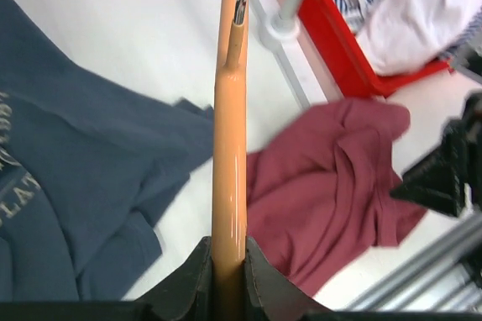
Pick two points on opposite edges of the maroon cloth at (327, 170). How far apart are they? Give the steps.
Real size ≈ 19.5 cm
Edges: (297, 119), (372, 246)
Size in pixels = √((372 − 297)² + (246 − 119)²) = 147 px
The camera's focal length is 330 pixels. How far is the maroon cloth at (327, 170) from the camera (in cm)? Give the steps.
Depth = focal length × real size ÷ size in pixels = 330 × 19.5 ÷ 147 = 43.8 cm
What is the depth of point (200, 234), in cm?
41.6
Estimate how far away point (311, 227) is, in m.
0.408
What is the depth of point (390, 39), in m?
0.491
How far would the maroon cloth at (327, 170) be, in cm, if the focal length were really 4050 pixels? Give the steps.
Depth = focal length × real size ÷ size in pixels = 4050 × 19.5 ÷ 147 = 537.2 cm
